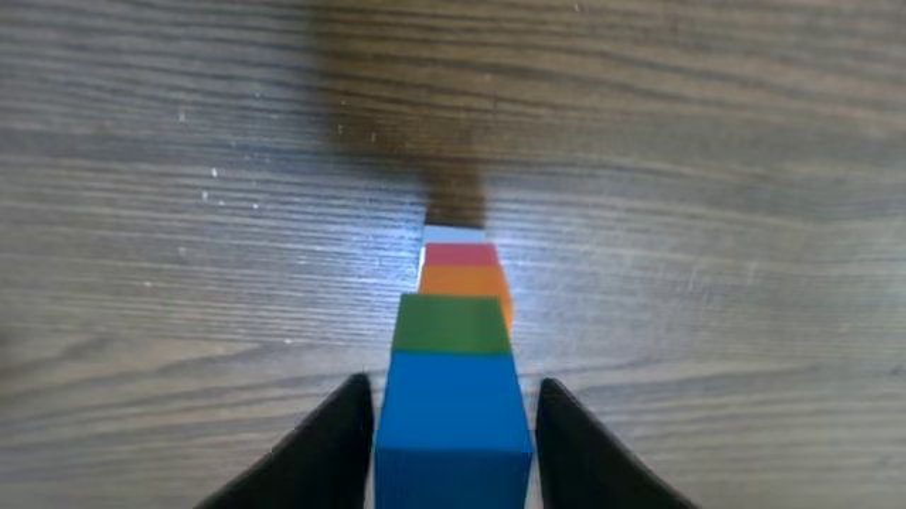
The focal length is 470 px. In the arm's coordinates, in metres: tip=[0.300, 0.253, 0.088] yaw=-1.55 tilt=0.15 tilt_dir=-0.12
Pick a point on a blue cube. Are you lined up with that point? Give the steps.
Blue cube: pixel (453, 403)
Where the gripper would land: (452, 401)
Gap right in the picture ≈ 0.000 m
Gap up in the picture ≈ 0.011 m
Picture right, in the arm's axes = (cos(yaw), sin(yaw)) = (cos(-1.55), sin(-1.55)) = (0.021, -1.000)
Picture up, in the arm's axes = (-sin(yaw), cos(yaw)) = (1.000, 0.021)
Move = gap right × picture right + gap up × picture up = 0.000 × (0.021, -1.000) + 0.011 × (1.000, 0.021) = (0.011, 0.000) m
Goal = tip + move = (0.300, 0.253) + (0.011, 0.000) = (0.311, 0.253) m
Distance to move = √(0.011² + 0.000²) = 0.011 m
Lined up (within 0.02 m)? 0.011 < 0.02, so yes
